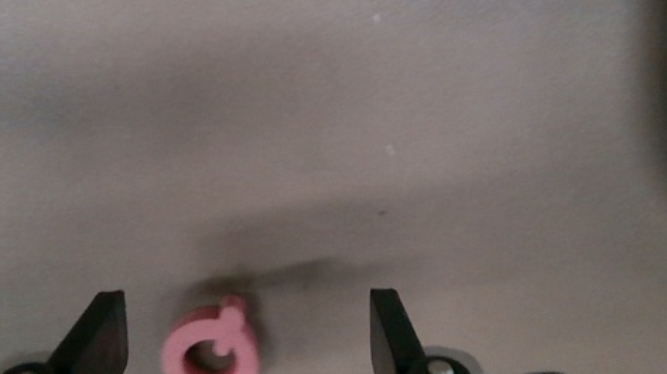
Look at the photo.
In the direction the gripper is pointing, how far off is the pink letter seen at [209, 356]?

0.018 m

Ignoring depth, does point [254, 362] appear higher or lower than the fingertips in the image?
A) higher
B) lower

B) lower

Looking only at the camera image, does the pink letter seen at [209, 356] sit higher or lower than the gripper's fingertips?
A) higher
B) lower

B) lower

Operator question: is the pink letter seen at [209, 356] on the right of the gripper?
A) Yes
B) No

B) No

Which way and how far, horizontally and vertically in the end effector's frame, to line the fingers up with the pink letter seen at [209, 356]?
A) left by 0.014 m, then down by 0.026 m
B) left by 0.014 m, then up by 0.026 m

A) left by 0.014 m, then down by 0.026 m

